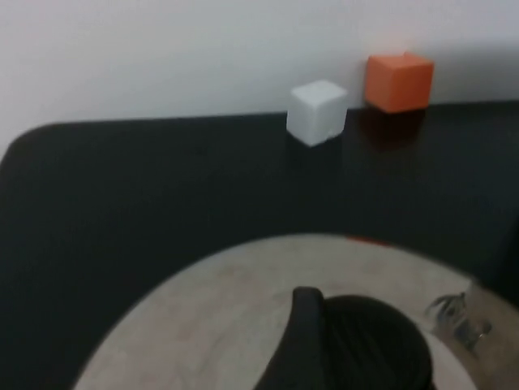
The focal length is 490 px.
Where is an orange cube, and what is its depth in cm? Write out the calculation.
Pixel: (399, 80)
Edge pixels: (365, 80), (431, 85)
Size in the image = √((431 - 365)² + (85 - 80)²) = 66 px
Real size ≈ 4.9 cm
Distance = focal length · real size / size in the image = 490 · 4.9 / 66 = 36.4 cm
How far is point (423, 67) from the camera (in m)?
0.363
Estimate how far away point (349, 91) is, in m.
0.388
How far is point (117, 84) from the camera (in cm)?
35.1
